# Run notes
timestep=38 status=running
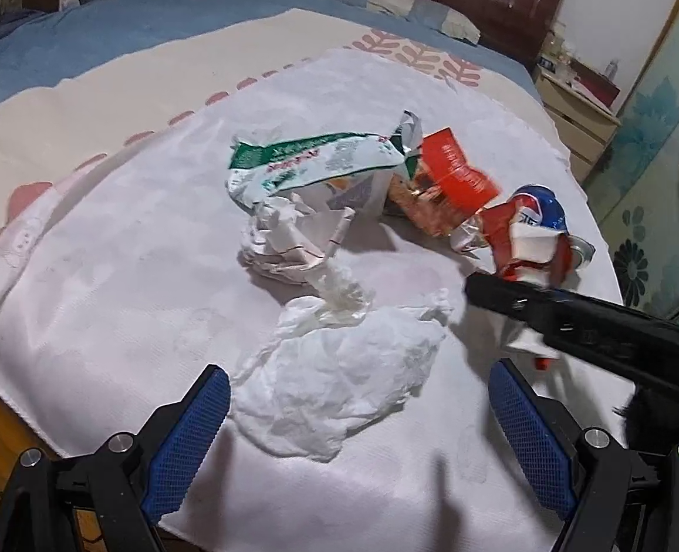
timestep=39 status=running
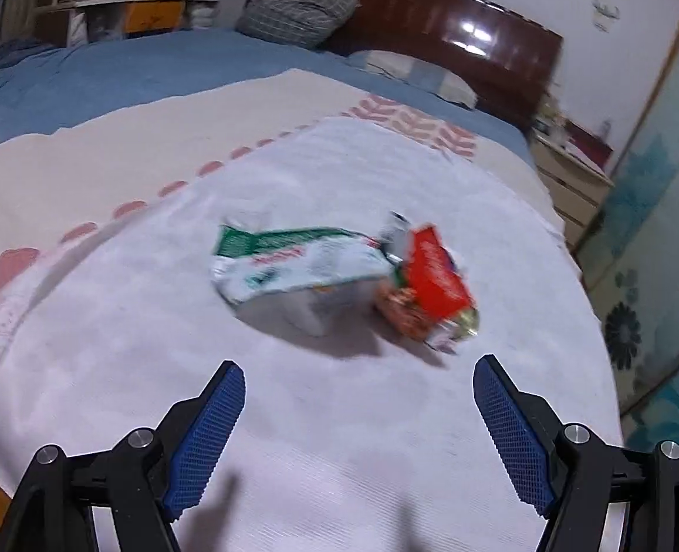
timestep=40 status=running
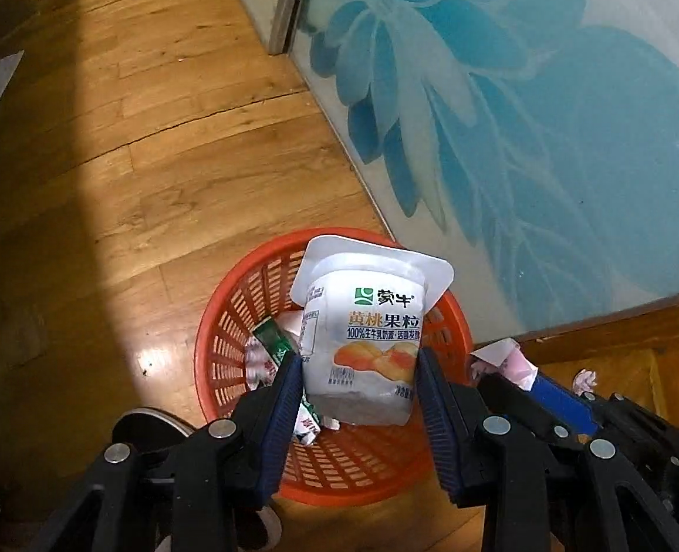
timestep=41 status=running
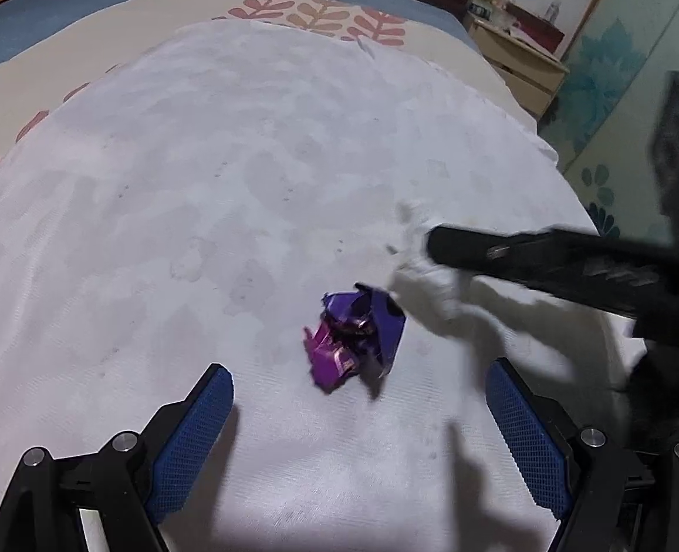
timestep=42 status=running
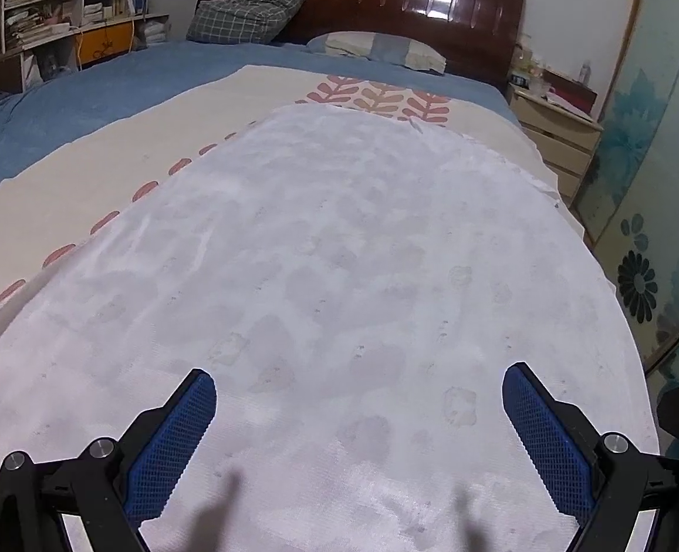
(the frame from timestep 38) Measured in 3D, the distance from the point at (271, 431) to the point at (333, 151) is 186 millimetres.
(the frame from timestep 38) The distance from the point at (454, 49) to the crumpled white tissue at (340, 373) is 1319 millimetres.
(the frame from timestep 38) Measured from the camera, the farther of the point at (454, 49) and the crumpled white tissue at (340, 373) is the point at (454, 49).
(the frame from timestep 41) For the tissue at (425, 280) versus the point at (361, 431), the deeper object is the tissue at (425, 280).
